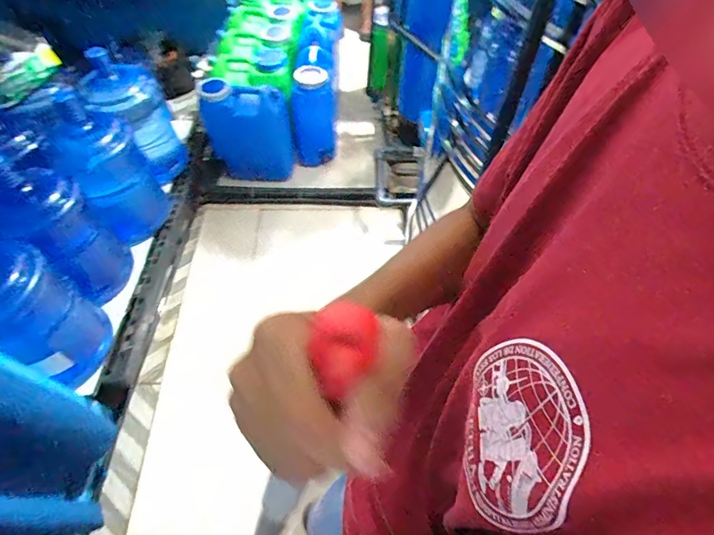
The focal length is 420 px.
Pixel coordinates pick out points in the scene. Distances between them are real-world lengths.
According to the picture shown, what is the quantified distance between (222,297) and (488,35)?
117.9 cm

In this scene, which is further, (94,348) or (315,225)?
(315,225)

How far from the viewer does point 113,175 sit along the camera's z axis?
4.137 feet

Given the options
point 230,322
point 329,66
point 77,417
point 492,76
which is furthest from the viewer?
point 329,66

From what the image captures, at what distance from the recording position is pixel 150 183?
56.98 inches

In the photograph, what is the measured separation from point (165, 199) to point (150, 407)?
0.730 m

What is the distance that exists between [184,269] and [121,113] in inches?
22.17

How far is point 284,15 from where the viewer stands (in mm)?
1814

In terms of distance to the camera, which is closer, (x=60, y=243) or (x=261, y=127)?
(x=60, y=243)

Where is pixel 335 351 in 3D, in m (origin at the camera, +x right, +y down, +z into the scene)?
(-0.009, 0.035, 0.176)

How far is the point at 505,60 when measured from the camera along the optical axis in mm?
684

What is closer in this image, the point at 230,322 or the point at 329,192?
the point at 230,322

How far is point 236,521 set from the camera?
3.773 ft

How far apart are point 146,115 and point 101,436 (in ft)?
3.328

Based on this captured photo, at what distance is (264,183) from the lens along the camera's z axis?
185.5 cm

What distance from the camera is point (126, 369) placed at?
124.8 cm

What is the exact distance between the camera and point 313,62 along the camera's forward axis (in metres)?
1.643

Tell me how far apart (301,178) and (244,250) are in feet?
1.544

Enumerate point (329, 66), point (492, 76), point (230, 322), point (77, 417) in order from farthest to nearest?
1. point (329, 66)
2. point (230, 322)
3. point (77, 417)
4. point (492, 76)

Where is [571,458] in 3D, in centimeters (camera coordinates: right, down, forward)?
(7.5, 6.7, 14.6)

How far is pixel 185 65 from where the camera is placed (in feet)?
7.185

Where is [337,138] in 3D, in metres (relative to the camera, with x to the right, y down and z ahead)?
(-0.092, -0.604, 1.955)

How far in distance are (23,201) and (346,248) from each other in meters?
1.024
